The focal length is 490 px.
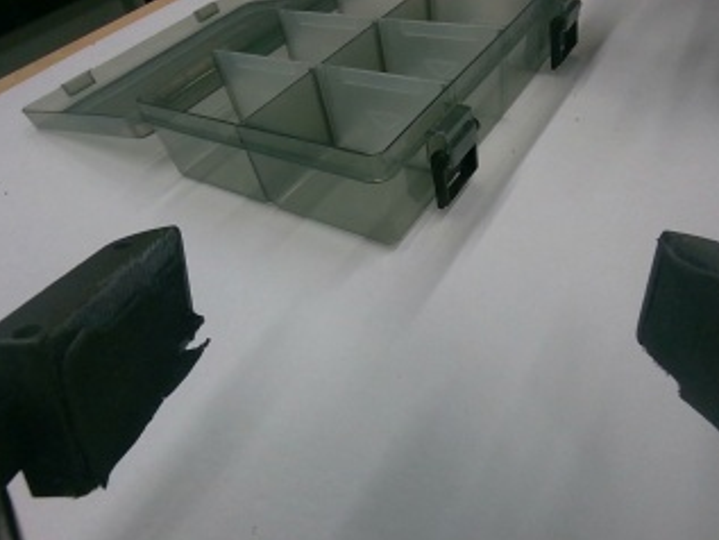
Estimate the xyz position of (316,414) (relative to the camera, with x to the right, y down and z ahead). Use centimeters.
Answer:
(-1.2, 4.2, 14.4)

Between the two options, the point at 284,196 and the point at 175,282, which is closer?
the point at 175,282

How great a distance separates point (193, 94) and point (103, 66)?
0.15 meters

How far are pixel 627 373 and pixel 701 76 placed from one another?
0.580 feet

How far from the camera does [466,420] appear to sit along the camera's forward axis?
134mm

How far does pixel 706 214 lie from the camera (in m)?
0.17

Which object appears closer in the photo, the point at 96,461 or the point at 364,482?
the point at 96,461

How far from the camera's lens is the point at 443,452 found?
12.9 cm

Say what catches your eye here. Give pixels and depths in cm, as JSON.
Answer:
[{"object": "box", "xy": [354, 123], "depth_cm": 21.5}]

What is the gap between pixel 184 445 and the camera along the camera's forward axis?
0.14 meters

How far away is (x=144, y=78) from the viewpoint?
1.096 ft

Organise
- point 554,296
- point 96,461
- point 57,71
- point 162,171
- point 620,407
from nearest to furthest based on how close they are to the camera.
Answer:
1. point 96,461
2. point 620,407
3. point 554,296
4. point 162,171
5. point 57,71

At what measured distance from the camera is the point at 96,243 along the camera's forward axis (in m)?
0.22

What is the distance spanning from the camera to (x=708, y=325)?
73mm

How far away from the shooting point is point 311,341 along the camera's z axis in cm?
16.3

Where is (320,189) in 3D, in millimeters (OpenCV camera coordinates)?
(-14, -30, 185)

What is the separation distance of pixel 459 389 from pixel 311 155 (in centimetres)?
9.0

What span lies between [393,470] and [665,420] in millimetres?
72
